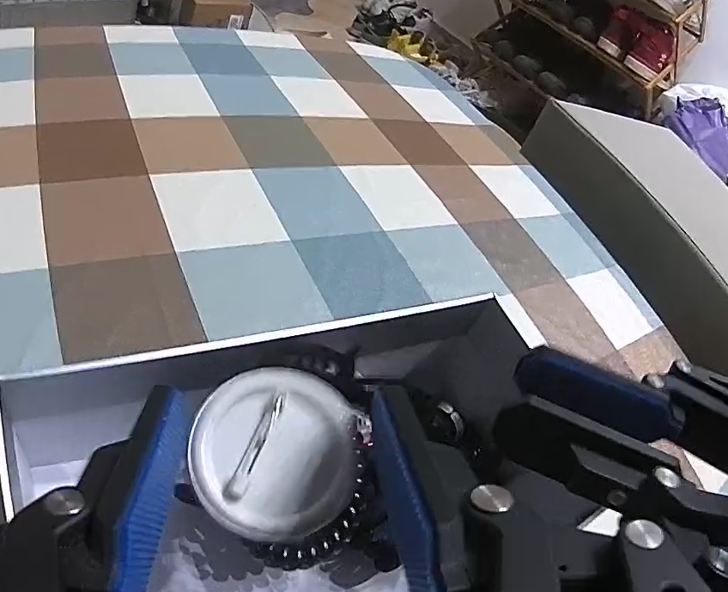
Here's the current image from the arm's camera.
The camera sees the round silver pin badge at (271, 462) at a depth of 4.6 inches.
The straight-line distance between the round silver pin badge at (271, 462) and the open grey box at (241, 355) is 1.8 inches.
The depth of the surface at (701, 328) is 15.1 inches.
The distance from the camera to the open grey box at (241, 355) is 6.0 inches.
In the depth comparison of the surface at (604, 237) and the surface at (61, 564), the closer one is the surface at (61, 564).
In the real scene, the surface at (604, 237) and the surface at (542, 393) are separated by 14.0 inches, point to point.
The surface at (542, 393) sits 6.2 inches from the camera.
